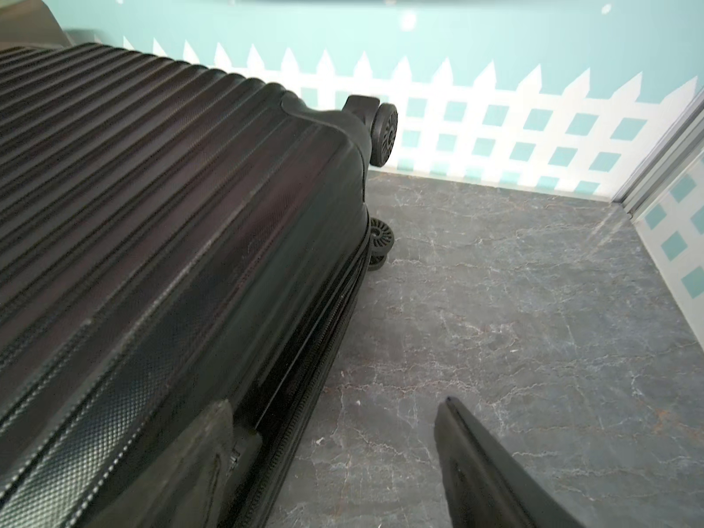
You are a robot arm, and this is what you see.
Prompt: What's the depth to point column 518, row 98?
Response: Approximately 45.2 centimeters

Prompt: From where this photo was taken, how far away is point column 544, row 298?
Response: Approximately 38.1 centimeters

Prompt: Say the depth of point column 178, row 139.
Response: Approximately 17.3 centimeters

Prompt: Estimate the camera's range to point column 13, row 262.
Response: Approximately 11.4 centimeters

Prompt: How do point column 456, row 384 and point column 112, row 132 compare, which is closer to the camera?
Response: Point column 112, row 132

Prompt: Find the distance between point column 564, row 225 and the camera.
Response: Approximately 46.1 centimeters

Prompt: Measure how far point column 13, row 262 and point column 112, row 132 are from each other.
Response: Approximately 9.6 centimeters

